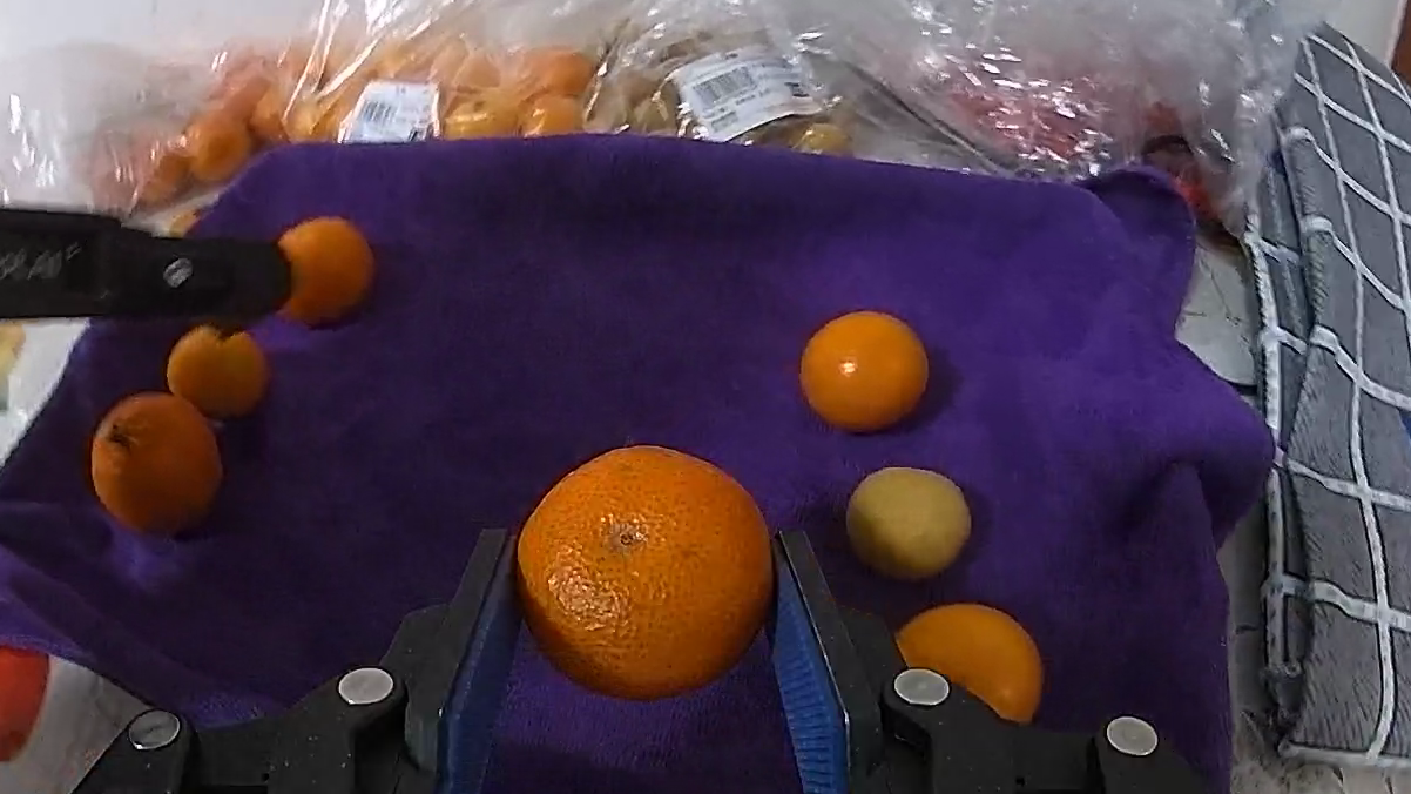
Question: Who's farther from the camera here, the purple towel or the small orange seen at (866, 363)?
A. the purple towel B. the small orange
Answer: A

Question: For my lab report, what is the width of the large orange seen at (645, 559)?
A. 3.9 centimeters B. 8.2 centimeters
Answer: A

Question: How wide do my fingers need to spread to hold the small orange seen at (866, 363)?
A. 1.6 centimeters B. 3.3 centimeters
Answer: B

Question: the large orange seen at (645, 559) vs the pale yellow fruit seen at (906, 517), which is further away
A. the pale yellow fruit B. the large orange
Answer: A

